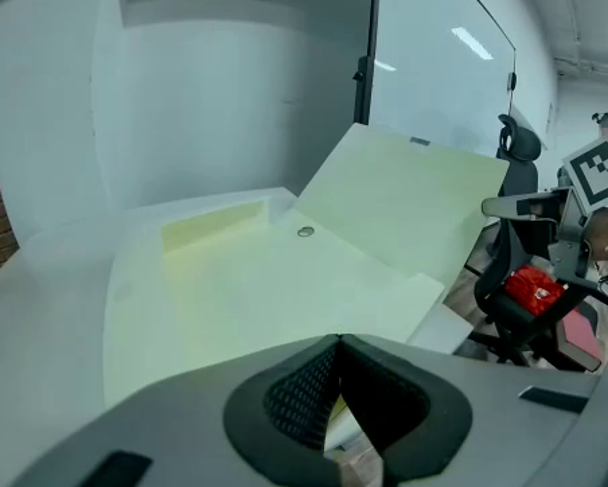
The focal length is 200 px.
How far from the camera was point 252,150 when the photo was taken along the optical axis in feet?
2.27

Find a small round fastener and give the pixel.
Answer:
[307,229]

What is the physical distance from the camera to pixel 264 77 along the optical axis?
57.7cm

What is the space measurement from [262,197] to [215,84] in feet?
1.40

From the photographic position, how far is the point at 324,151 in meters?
0.79

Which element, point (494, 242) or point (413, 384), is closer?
point (413, 384)

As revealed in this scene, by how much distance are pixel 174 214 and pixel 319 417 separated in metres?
0.51

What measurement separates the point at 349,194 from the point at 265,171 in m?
0.49

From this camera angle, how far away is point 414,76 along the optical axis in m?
0.46

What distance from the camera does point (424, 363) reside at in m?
0.06

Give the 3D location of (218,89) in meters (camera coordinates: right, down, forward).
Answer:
(-0.294, -0.496, 0.550)

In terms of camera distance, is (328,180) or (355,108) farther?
(355,108)

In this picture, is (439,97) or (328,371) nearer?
(328,371)

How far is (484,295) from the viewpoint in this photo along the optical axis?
2.043 feet

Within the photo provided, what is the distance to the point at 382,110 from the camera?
0.49m

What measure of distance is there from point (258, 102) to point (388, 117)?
0.44 m

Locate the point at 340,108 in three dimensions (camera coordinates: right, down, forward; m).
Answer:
(0.138, -0.554, 0.721)

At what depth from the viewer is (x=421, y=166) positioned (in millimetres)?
286
